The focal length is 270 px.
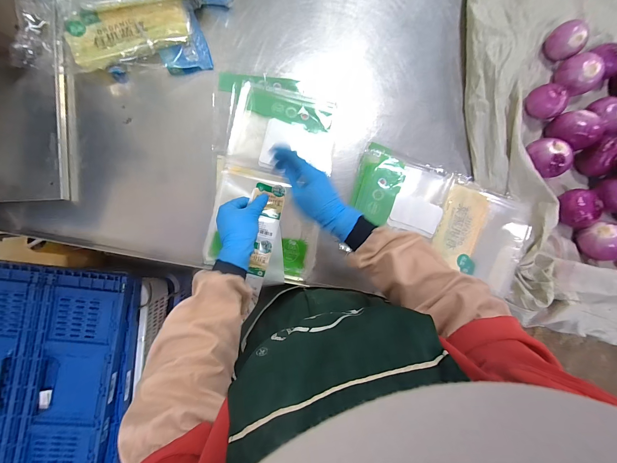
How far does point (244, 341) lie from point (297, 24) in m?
0.655

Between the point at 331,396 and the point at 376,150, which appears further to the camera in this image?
the point at 376,150

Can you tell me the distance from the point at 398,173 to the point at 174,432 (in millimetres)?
546

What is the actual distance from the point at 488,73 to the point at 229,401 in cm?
74.5

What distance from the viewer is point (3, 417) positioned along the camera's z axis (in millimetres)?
647

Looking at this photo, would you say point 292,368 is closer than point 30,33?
Yes

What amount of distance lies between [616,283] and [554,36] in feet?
1.792

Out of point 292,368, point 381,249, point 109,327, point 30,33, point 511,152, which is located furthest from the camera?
point 109,327

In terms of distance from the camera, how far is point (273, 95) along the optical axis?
1.798ft

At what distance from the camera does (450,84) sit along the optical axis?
0.612 m

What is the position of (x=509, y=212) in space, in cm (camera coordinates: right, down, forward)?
(43.8, -4.2, 58.1)

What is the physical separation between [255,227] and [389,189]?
290 millimetres

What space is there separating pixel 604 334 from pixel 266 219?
2.347 ft

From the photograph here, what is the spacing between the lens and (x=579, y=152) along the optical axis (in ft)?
2.033

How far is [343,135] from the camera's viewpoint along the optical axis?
1.878ft

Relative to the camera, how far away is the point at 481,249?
1.908 feet

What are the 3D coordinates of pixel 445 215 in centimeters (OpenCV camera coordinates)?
(29.5, -3.5, 57.3)

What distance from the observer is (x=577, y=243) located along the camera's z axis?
0.601m

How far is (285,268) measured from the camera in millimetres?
553

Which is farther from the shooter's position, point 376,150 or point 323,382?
point 376,150

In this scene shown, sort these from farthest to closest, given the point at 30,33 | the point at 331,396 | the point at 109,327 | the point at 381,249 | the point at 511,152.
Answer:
the point at 109,327 → the point at 511,152 → the point at 30,33 → the point at 381,249 → the point at 331,396

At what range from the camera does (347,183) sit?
565 millimetres

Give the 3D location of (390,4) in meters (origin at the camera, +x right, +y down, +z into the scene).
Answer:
(0.182, -0.507, 0.595)
